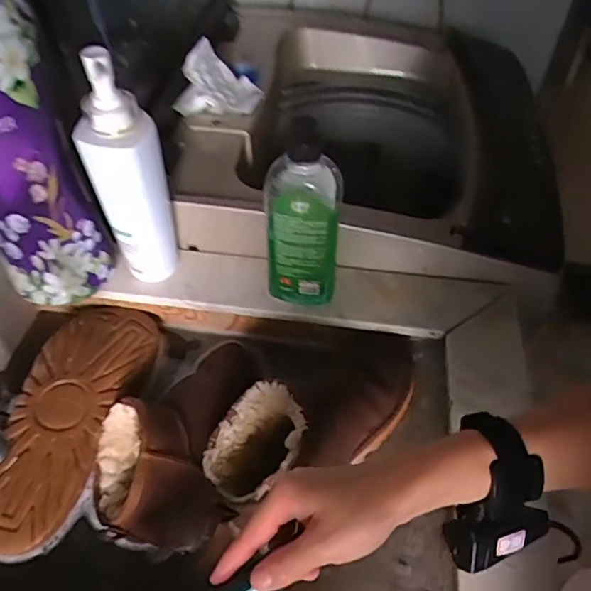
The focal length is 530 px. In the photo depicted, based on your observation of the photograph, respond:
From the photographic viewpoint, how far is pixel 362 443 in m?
0.520

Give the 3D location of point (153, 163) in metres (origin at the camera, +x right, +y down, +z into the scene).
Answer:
(-0.133, -0.124, 0.494)

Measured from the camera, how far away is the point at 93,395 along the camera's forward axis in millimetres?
553

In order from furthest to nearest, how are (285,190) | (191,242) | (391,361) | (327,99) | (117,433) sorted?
1. (327,99)
2. (191,242)
3. (391,361)
4. (117,433)
5. (285,190)

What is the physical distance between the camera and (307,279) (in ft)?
1.802

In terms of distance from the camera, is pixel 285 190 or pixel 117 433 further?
pixel 117 433

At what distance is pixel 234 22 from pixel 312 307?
1.799ft

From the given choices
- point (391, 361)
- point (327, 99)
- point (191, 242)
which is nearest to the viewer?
point (391, 361)

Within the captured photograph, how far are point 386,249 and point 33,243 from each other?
1.221 ft

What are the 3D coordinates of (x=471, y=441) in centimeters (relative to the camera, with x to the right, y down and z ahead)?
(11.3, 9.3, 33.8)

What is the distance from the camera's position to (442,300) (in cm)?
60.1

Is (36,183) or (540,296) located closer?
(36,183)

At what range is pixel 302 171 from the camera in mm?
458

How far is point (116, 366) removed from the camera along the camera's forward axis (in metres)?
0.570

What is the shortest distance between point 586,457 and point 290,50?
2.685 ft

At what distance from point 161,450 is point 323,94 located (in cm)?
77.6

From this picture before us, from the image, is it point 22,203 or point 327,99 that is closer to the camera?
point 22,203

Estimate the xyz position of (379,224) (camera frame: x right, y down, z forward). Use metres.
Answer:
(0.097, -0.082, 0.609)

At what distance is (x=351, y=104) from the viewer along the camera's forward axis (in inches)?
39.91

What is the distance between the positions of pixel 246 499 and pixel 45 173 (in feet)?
1.105

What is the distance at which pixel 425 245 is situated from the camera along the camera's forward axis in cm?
59.8

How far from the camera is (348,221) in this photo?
595 mm

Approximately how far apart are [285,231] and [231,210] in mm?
116
